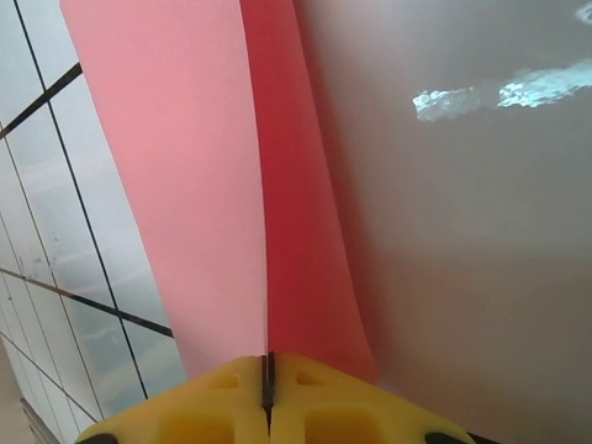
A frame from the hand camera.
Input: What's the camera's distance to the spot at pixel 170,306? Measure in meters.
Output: roughly 0.166 m
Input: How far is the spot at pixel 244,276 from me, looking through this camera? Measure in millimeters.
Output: roughly 125 mm
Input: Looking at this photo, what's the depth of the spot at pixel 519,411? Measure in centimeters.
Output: roughly 8.1 cm
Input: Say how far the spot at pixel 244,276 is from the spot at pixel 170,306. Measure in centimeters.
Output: roughly 5.3 cm
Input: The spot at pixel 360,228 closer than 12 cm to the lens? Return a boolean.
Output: true
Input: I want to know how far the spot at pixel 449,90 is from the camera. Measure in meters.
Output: roughly 0.071 m
